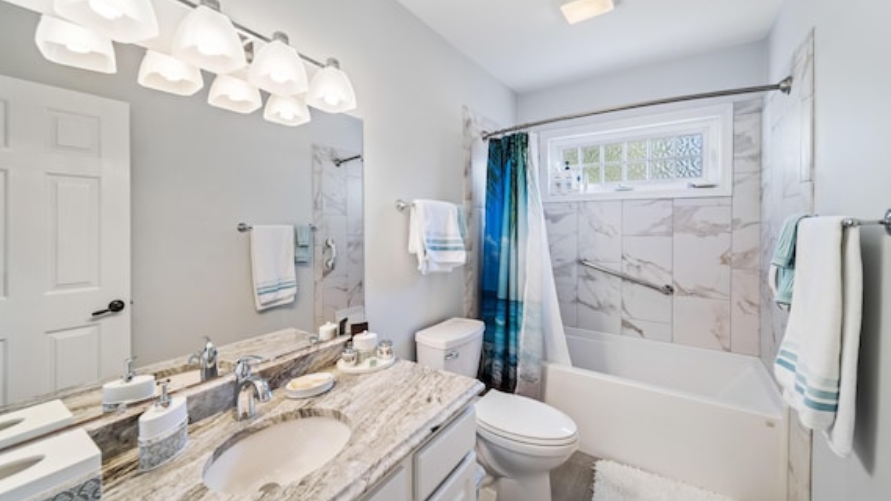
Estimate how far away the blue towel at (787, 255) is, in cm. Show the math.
Edges: (794, 215), (777, 305)
Real size ≈ 31.1 cm
Apparent size = √((794 - 777)² + (305 - 215)²) = 92 px
Focal length ≈ 350 px
Distance = focal length · real size / apparent size = 350 · 31.1 / 92 = 118.3 cm
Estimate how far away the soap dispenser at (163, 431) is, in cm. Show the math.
Edges: (166, 381), (166, 461)
Real size ≈ 17.4 cm
Apparent size = 461 - 381 = 80 px
Distance = focal length · real size / apparent size = 350 · 17.4 / 80 = 76.1 cm
